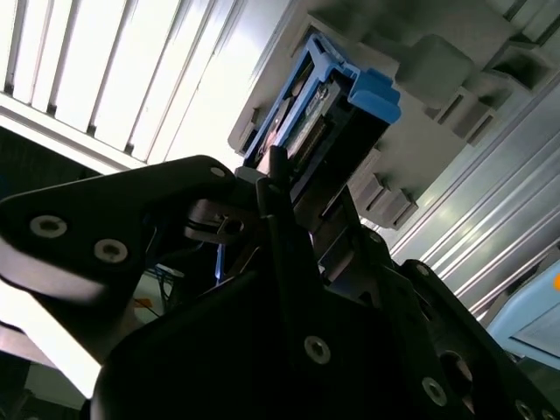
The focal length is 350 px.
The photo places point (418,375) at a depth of 7.0 cm.
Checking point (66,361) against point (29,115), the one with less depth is point (66,361).
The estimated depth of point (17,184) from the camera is 131.0 cm.
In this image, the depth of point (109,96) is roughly 33.1 cm.
